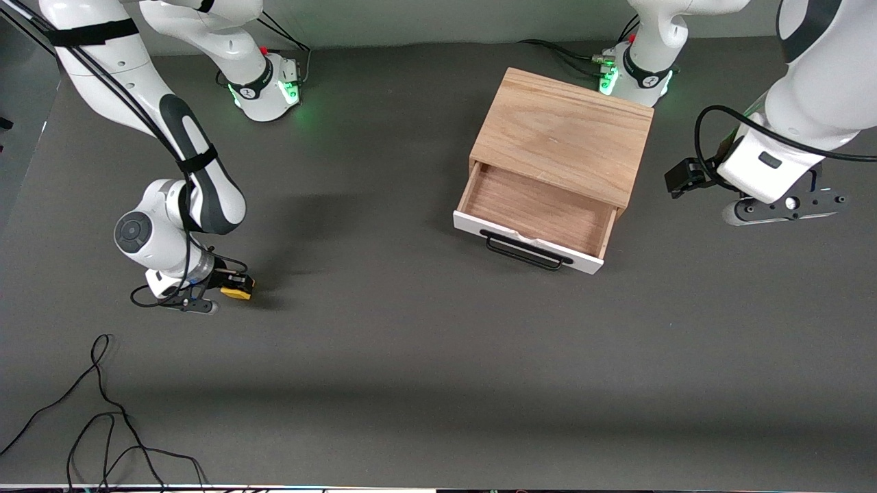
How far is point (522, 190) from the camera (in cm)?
101.6
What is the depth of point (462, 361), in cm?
101.7
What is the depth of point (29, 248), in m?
1.166
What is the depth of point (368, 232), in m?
1.138
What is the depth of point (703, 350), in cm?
99.9
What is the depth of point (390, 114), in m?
1.247
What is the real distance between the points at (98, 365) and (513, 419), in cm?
96.6
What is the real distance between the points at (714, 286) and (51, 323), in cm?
159.7
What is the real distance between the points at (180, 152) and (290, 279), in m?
0.444
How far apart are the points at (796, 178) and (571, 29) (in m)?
1.028
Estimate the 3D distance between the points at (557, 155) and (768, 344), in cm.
63.7
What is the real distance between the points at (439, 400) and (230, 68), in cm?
93.0
